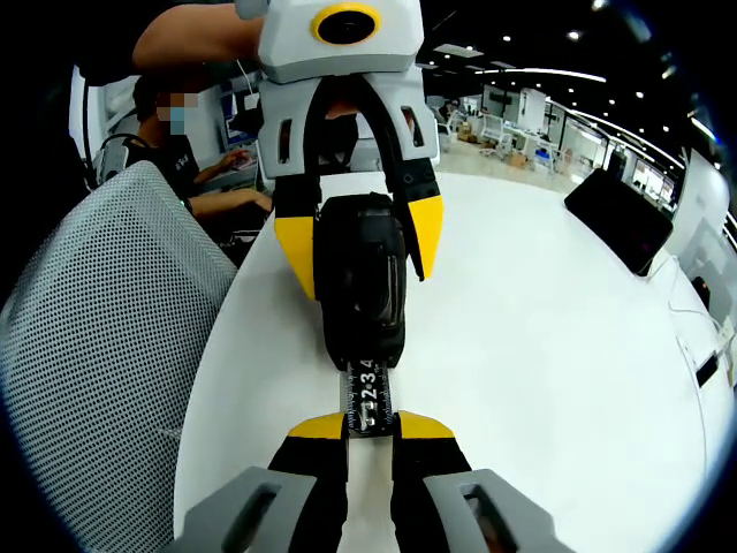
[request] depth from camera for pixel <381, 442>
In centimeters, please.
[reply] 11.5 centimeters
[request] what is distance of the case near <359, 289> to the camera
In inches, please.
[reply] 4.4 inches
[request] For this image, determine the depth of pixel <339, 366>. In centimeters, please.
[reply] 14.4 centimeters
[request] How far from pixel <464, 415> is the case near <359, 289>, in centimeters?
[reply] 9.7 centimeters
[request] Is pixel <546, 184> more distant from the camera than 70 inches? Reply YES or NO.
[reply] YES
